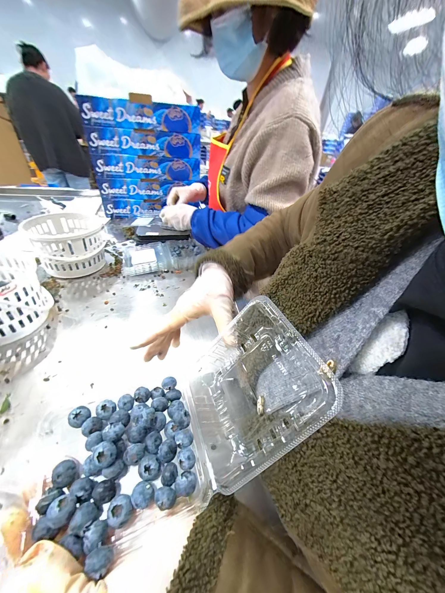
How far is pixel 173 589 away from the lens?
0.127 meters

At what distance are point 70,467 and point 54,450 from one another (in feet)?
0.621

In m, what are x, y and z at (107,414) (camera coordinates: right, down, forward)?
(-0.104, 0.107, 0.201)

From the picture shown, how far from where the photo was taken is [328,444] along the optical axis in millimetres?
137

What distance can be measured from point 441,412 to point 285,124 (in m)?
0.510

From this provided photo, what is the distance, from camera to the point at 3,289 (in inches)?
14.29

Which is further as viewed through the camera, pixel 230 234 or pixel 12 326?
pixel 230 234

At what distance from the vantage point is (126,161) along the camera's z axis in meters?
0.782

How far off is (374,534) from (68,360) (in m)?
0.464

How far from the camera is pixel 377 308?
15.7 cm

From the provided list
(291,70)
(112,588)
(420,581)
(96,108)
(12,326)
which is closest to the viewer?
(420,581)

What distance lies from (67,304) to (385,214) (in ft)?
1.948

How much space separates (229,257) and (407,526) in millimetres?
262

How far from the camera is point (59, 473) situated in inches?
6.57

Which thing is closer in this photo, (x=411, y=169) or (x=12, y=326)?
(x=411, y=169)

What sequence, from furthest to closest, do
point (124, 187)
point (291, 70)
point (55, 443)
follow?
1. point (124, 187)
2. point (291, 70)
3. point (55, 443)

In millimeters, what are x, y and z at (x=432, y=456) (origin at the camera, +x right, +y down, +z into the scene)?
(92, 70, 97)

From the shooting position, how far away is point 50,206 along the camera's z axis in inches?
34.92

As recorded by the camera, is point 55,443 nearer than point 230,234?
Yes

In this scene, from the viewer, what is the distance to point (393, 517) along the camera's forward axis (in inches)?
4.08

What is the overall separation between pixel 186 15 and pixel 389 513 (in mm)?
724

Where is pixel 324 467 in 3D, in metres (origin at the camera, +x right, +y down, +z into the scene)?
(0.064, 0.107, 0.139)

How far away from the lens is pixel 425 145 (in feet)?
0.494
